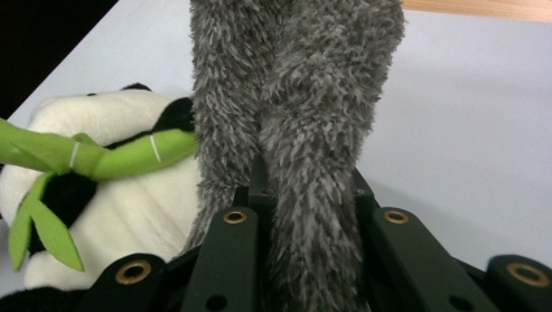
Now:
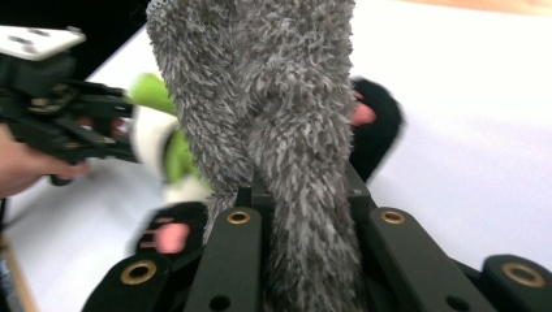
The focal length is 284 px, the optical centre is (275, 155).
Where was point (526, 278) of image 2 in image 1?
on the gripper
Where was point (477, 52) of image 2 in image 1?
[430, 65]
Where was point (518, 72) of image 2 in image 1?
[475, 88]
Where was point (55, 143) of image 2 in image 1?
out of view
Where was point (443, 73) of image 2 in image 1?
[393, 92]
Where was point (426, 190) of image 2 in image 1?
hidden
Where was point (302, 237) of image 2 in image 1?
moved
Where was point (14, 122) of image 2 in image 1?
out of view
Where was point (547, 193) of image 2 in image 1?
[510, 246]
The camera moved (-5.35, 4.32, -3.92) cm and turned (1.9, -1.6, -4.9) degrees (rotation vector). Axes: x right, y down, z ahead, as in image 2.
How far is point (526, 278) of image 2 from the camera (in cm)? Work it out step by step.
Match in image 1: it moves with the camera, so can't triangulate
Estimated depth ≈ 5.4 cm
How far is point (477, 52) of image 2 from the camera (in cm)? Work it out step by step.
Match in image 1: (430, 65)
Lens distortion: small
With the camera's turn undone = (430, 65) rotated by (-1.9, 1.6, 4.9) degrees = (446, 88)
Parallax in y = 88 - 52 = 36 px
Pixels from centre = 88 - 155 = -67 px
Depth = (focal length × move down - pixels from centre × move ahead) / parallax = (284 × 4.32 - (-67) × (-3.92)) / 36 = (1226.88 - 262.64) / 36 = 964.24 / 36 = 26.8 cm
